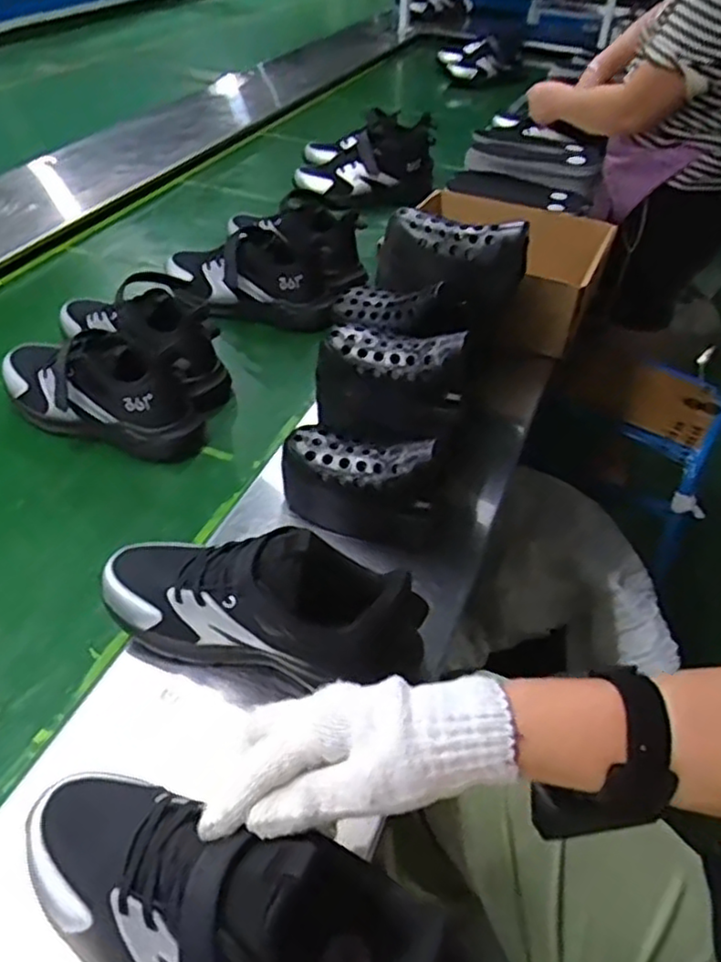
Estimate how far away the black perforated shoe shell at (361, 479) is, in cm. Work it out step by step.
Opposite edges: (282, 486), (435, 486)
True size parallel to the image plane ~ 13.5 cm
Size in pixels = 435 - 282 = 153 px
Focal length ~ 690 px
Depth = focal length * true size / size in pixels = 690 * 13.5 / 153 = 60.9 cm
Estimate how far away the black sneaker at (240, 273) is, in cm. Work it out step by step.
Opposite edges: (166, 265), (335, 298)
True size parallel to the image plane ~ 23.6 cm
Size in pixels = sqrt((335 - 166)**2 + (298 - 265)**2) = 172 px
Depth = focal length * true size / size in pixels = 690 * 23.6 / 172 = 94.7 cm
